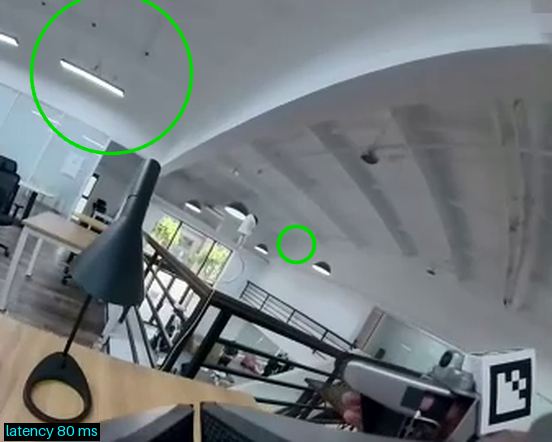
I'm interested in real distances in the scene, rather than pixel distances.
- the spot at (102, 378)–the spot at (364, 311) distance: 6.4 m
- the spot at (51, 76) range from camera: 3.3 m
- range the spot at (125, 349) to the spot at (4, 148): 4.6 m
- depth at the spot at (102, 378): 0.4 m
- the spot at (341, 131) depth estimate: 3.5 m
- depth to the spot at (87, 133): 3.9 m
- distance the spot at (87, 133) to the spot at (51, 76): 1.4 m
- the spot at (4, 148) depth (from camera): 2.8 m
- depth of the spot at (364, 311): 6.0 m
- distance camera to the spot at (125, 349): 1.5 m
